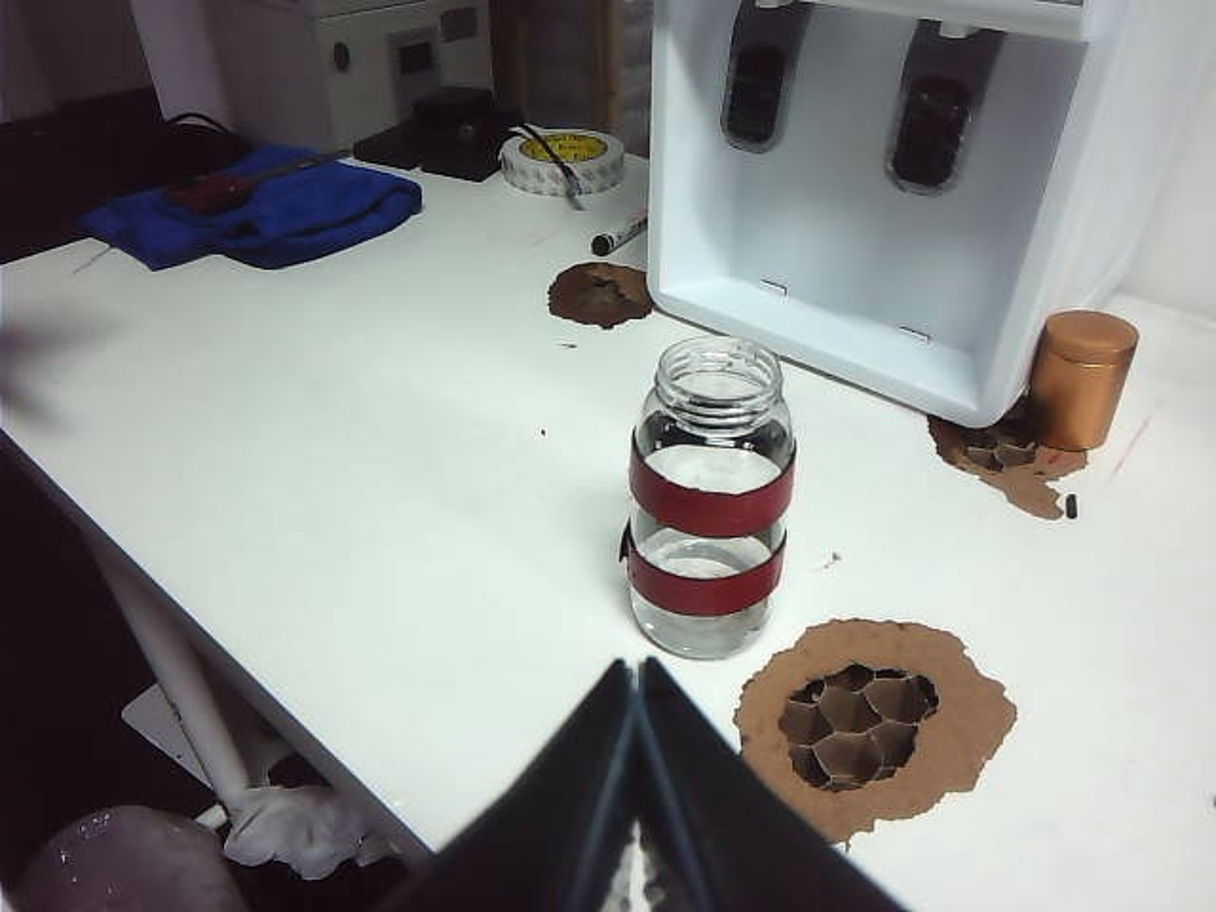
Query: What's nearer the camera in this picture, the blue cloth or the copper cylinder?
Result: the copper cylinder
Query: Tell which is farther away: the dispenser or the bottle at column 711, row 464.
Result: the dispenser
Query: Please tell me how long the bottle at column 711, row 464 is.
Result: 13.5 cm
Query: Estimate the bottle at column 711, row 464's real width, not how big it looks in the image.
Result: 5.8 cm
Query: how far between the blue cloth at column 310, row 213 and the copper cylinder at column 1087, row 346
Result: 55.7 cm
